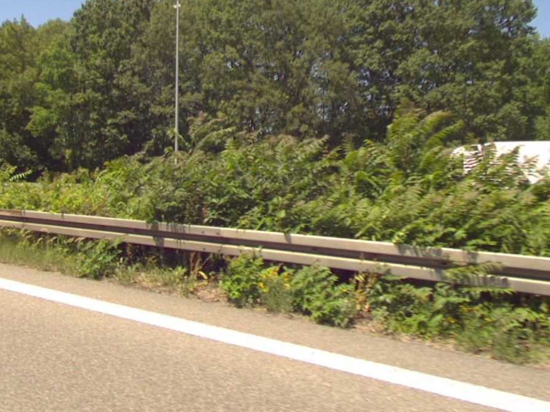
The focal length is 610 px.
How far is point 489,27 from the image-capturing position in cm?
5955

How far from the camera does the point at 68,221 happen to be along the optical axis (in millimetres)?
8535

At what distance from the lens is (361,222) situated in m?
6.52

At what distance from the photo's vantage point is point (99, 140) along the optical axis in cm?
6474

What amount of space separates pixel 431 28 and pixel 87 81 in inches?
1366

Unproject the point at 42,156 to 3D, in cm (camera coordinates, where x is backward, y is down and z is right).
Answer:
(-7081, -575, -2815)

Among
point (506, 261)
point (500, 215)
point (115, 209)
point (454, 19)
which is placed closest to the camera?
point (506, 261)

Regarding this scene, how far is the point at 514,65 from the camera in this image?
62284mm

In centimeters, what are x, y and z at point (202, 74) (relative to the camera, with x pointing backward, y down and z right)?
(-5912, -1267, -719)

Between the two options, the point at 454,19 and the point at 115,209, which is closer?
the point at 115,209

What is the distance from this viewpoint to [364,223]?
649 cm

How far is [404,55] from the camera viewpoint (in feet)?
196

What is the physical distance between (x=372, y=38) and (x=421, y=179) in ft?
181

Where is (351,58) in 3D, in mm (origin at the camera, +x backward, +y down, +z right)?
(-58883, -13786, 7232)

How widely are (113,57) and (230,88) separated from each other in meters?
14.7

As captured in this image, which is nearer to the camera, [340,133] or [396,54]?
[396,54]

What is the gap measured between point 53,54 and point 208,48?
55.1 feet

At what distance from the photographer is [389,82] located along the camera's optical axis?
6135cm

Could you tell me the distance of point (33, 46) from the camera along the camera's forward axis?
70998 millimetres

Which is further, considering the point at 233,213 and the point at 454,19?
the point at 454,19

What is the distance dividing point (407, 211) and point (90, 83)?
195ft

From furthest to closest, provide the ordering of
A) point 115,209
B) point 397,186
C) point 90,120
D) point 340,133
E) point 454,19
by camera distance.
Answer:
1. point 340,133
2. point 90,120
3. point 454,19
4. point 115,209
5. point 397,186

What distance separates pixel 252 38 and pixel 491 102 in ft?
80.0
